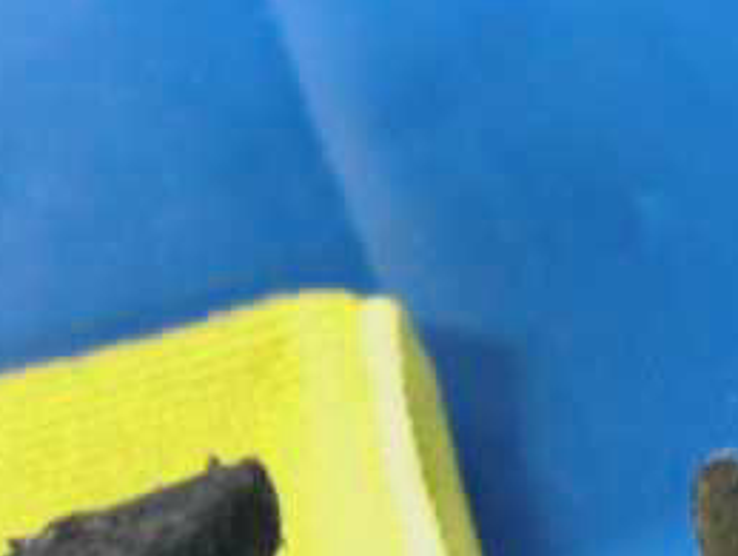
### Check whether the distance from the camera to the point at (175, 175) exceeds 0.2 meters.
yes

### How far are the point at (360, 223) and the point at (673, 551) from each other? Tell me briefly.
About 0.064 meters apart.

### I need the actual distance from the point at (212, 169) to the point at (32, 526), not the on-screen one. Tell me briefly.
That's roughly 0.057 meters.

### Estimate the camera's range to the point at (212, 169). Tell me briefly.
Roughly 0.269 meters.

